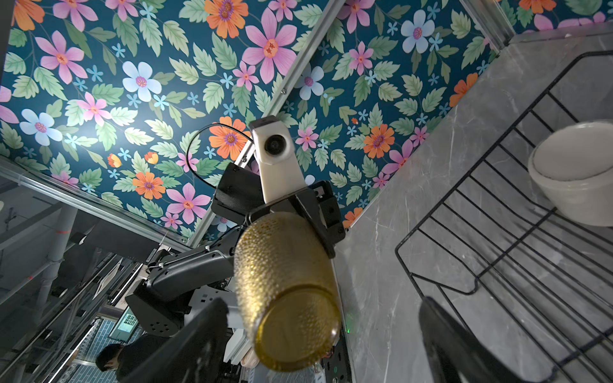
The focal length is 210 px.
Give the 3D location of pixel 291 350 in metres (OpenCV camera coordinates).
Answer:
(-0.013, 0.078, 0.108)

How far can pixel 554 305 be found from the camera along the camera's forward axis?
10.11 inches

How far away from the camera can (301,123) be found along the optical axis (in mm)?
615

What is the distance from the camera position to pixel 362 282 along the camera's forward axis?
0.535 metres

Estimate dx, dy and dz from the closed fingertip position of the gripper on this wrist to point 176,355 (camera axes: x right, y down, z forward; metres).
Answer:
(-0.048, 0.002, -0.023)

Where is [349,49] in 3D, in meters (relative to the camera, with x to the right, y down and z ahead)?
(0.083, -0.323, 0.545)

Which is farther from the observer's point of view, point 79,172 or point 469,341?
point 79,172

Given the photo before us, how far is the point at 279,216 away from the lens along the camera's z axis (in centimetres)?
17.0

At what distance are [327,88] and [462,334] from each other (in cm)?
58.7

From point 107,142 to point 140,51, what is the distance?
0.263 m

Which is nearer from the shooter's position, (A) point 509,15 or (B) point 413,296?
(B) point 413,296

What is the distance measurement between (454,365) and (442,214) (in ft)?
1.416

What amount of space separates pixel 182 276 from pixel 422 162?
574 millimetres

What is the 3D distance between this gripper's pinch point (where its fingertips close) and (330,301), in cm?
2.8

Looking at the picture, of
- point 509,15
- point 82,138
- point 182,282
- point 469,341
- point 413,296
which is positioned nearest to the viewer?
point 469,341

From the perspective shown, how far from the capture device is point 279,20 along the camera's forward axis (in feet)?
1.672

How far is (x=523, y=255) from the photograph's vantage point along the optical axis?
11.91 inches

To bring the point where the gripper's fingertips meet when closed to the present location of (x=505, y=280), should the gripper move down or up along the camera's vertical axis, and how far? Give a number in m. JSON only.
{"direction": "down", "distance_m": 0.063}

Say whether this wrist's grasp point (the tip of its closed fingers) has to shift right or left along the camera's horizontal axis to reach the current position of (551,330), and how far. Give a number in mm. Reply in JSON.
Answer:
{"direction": "right", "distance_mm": 273}

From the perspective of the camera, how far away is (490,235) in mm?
351

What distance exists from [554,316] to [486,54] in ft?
1.915

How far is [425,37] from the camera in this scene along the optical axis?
1.776 ft

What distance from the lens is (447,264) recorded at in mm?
386

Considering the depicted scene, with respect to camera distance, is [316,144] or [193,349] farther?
[316,144]

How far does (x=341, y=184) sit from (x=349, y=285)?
283 millimetres

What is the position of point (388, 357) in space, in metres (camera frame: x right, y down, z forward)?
(0.131, 0.293, 0.393)

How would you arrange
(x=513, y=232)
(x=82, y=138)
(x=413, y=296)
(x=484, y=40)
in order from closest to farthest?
(x=513, y=232), (x=413, y=296), (x=484, y=40), (x=82, y=138)
